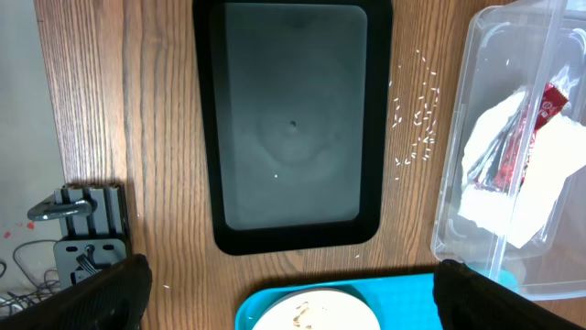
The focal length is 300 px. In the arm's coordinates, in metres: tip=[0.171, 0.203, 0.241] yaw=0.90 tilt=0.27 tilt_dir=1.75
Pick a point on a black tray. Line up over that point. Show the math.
Black tray: pixel (294, 55)
Going straight down, the gripper lands at: (253, 141)
Gap right in the image: about 0.045 m
Gap up in the image: about 0.091 m
Image right, in the arm's axes = (cos(yaw), sin(yaw)) = (cos(0.90), sin(0.90)) = (0.622, 0.783)
Image up, in the arm's axes = (-sin(yaw), cos(yaw)) = (-0.783, 0.622)
Move = gap right * image right + gap up * image up = 0.045 * (0.622, 0.783) + 0.091 * (-0.783, 0.622) = (-0.043, 0.092) m
New position = tip + move = (0.171, 0.203) + (-0.043, 0.092) = (0.128, 0.295) m
Length of the move = sqrt((-0.043)^2 + 0.092^2) = 0.102 m
Lined up before the move (within 0.02 m)? 0.102 >= 0.02, so no
